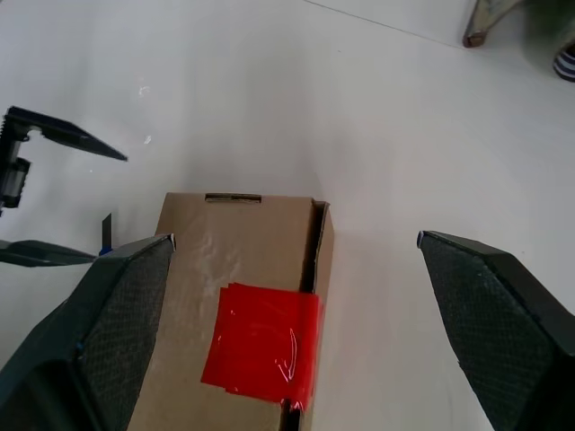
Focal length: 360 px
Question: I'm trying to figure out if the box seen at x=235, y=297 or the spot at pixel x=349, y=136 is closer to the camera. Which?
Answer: The box seen at x=235, y=297

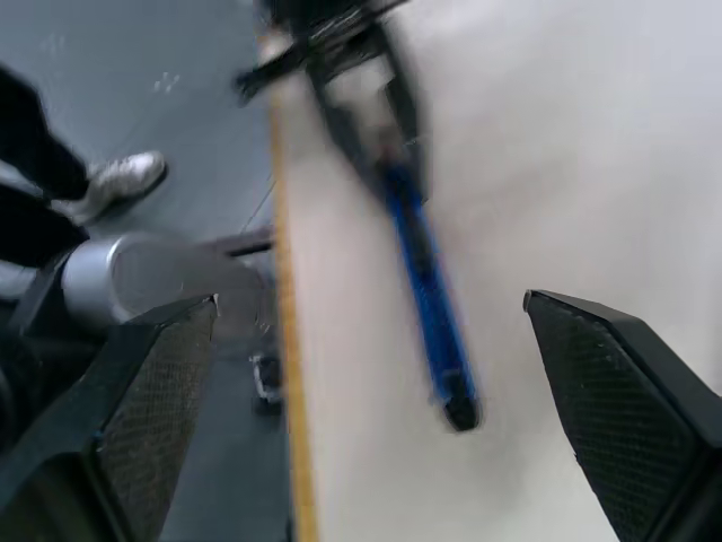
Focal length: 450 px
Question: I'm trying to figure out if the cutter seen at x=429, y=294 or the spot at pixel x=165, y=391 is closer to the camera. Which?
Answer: The spot at pixel x=165, y=391

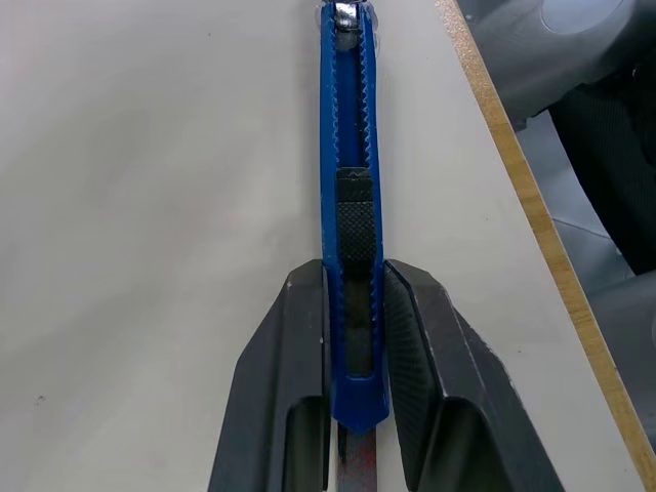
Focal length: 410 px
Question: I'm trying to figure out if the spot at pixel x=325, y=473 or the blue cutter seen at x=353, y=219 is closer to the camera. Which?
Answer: The spot at pixel x=325, y=473

